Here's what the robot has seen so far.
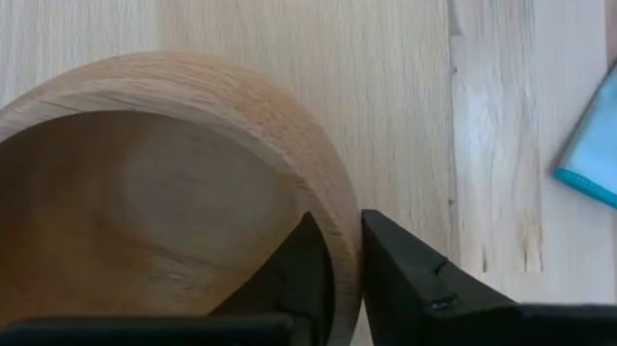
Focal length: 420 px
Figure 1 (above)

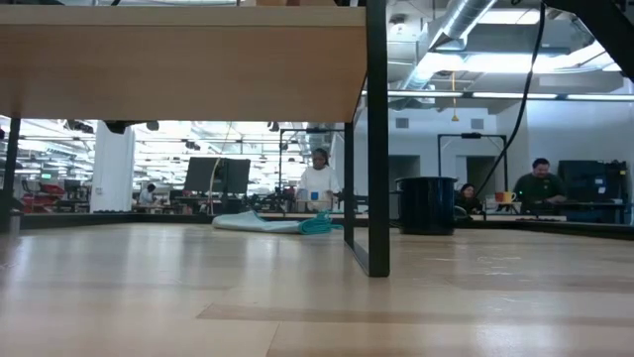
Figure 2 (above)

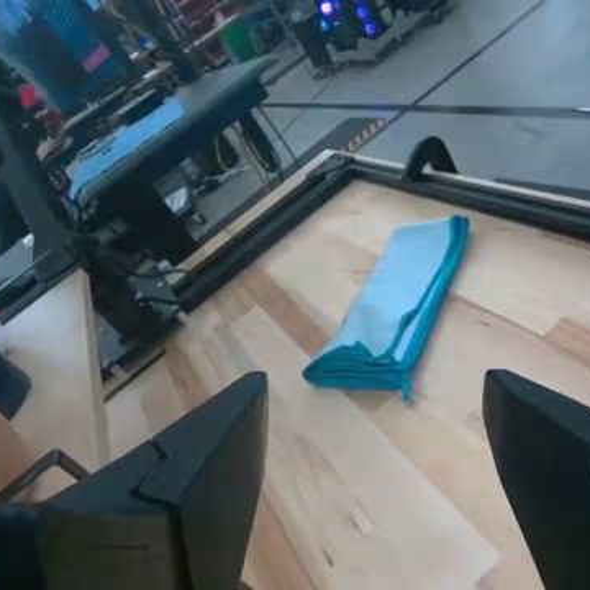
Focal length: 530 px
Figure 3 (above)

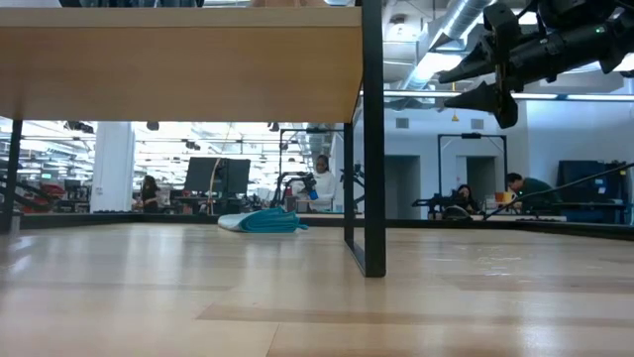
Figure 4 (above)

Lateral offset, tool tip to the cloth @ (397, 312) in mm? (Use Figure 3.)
54mm right
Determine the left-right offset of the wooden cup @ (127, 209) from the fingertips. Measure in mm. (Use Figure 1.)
64mm left
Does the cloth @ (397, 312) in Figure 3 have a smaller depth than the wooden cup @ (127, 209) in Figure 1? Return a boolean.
false
